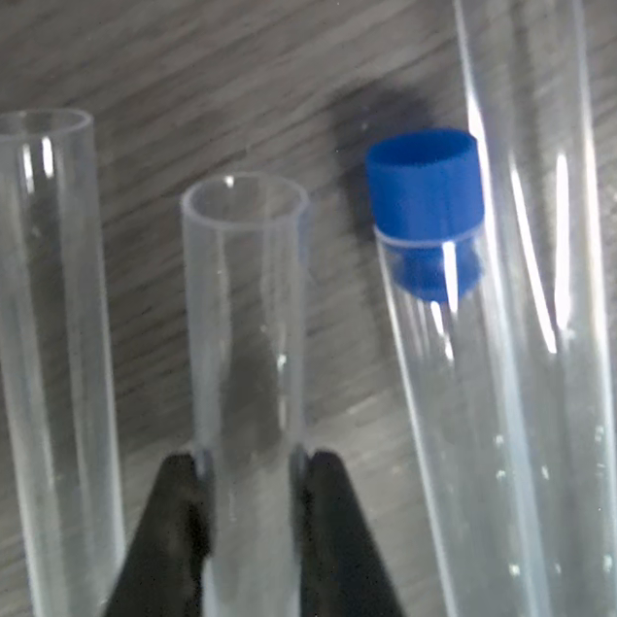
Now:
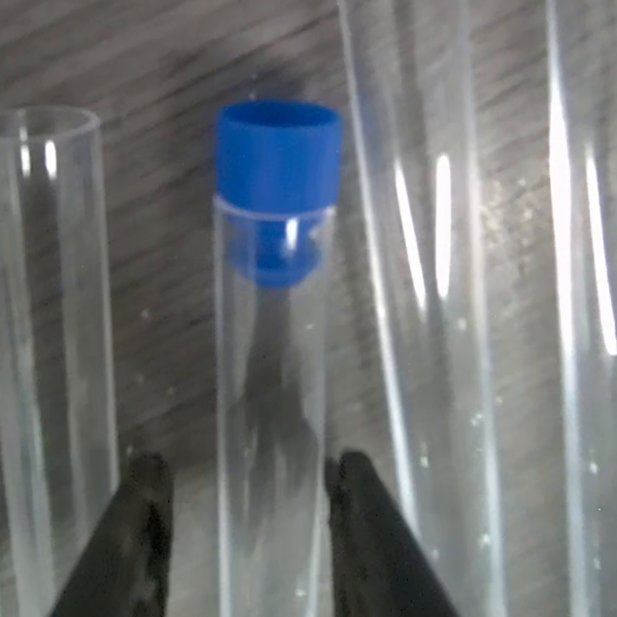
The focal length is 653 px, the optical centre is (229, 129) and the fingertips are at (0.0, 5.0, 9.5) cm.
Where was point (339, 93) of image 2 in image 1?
[449, 120]
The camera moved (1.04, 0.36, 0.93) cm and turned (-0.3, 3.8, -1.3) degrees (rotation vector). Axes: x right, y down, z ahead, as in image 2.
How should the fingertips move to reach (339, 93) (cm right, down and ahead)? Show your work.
Match in image 1: (449, 120)
Lens distortion: small
With the camera's turn undone = (449, 120) rotated by (0.3, -3.8, 1.3) degrees = (402, 121)
Parallax in x = 402 - 339 = 63 px
Pixels from centre = 402 - 229 = 173 px
Depth = (focal length * move right - pixels from centre * move ahead) / parallax = (653 * 1.04 - 173 * 0.93) / 63 = (679.12 - 160.89) / 63 = 518.23 / 63 = 8.2 cm
Right of the camera = (x - centre x) * depth / focal length = (339 - 229) * 8.2 / 653 = 1.4 cm
Down from the camera = (y - centre y) * depth / focal length = (93 - 129) * 8.2 / 653 = -0.5 cm
From the fingertips = (right, down, depth) - fingertips = (1.4, -0.5, 8.2) - (0.0, 5.0, 9.5) = (1.4, -5.5, -1.3) cm
Would the fingertips close on that exact spot? no
